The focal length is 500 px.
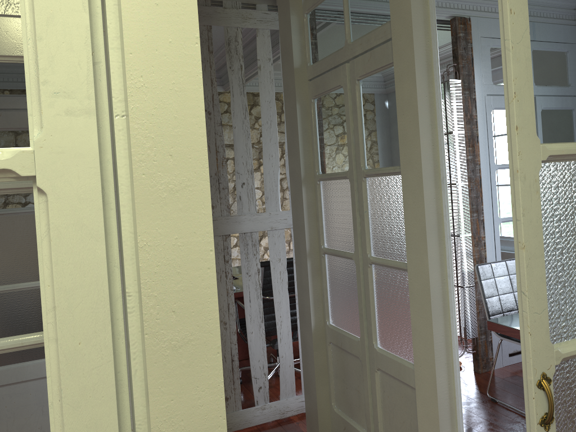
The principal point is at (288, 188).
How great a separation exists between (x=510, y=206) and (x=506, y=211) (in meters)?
0.06

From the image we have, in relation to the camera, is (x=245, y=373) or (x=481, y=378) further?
(x=245, y=373)

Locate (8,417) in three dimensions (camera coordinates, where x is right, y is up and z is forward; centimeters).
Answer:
(-151, -124, 269)

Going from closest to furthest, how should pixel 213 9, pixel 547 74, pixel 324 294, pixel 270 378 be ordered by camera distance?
pixel 547 74
pixel 324 294
pixel 213 9
pixel 270 378

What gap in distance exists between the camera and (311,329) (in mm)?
2954

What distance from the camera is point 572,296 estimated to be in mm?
1093

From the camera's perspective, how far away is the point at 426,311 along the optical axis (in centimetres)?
196

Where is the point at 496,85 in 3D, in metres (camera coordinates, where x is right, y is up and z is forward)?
(1.69, 0.83, 4.02)

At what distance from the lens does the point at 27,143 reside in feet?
9.01

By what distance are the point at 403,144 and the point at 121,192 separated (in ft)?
5.01

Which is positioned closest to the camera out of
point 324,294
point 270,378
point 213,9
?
point 324,294

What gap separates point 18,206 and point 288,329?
1816mm

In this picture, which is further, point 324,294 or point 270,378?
point 270,378

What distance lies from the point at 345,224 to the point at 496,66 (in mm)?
3581

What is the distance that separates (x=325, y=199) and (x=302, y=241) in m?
0.30

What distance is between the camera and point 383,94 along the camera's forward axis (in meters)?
2.29

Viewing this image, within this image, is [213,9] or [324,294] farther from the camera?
[213,9]

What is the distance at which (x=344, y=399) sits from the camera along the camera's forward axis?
2.84 m

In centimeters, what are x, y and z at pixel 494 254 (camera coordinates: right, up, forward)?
(164, -53, 397)

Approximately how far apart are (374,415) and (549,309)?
1705 mm

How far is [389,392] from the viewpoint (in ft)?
7.91

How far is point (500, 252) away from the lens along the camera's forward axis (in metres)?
4.01

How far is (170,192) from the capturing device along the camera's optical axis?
0.66 metres
